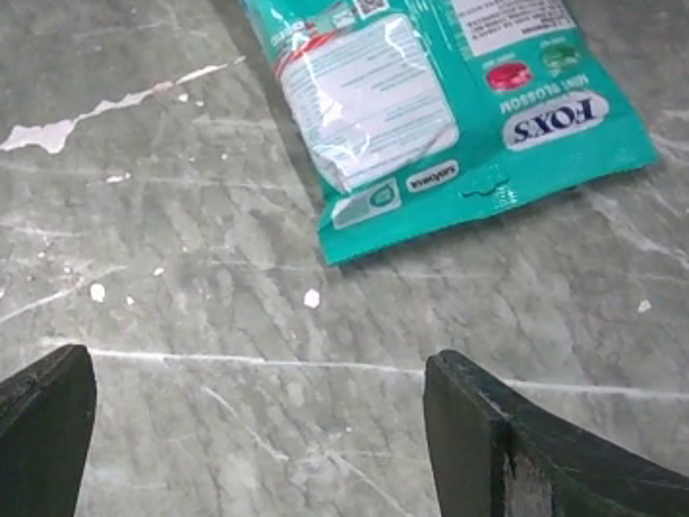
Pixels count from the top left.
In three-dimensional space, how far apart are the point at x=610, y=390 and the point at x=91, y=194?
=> roughly 235 mm
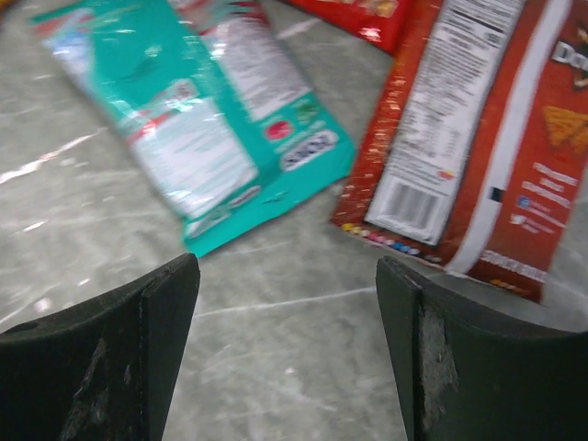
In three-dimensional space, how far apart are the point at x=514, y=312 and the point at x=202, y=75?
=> roughly 287 mm
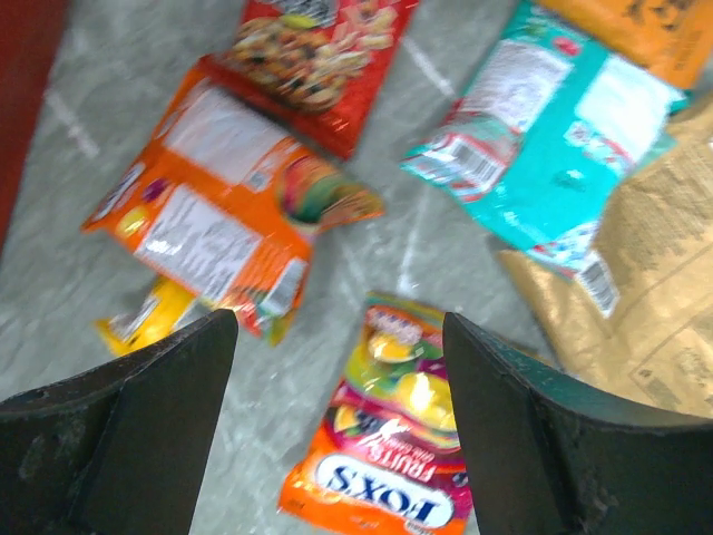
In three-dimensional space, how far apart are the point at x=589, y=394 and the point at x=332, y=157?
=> roughly 263 mm
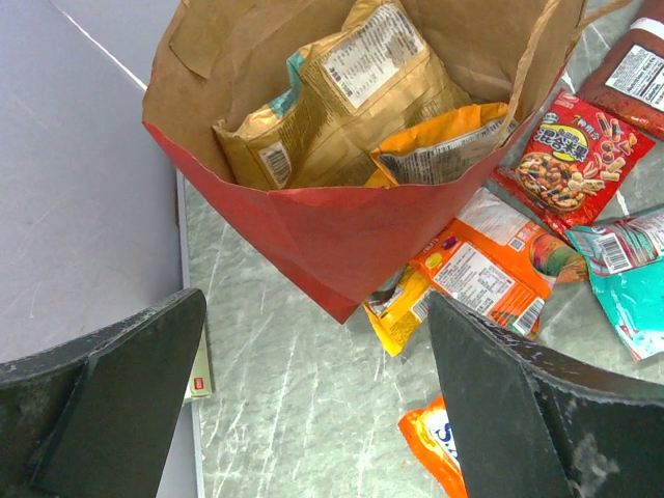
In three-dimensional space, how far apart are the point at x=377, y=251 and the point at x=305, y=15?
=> roughly 250 mm
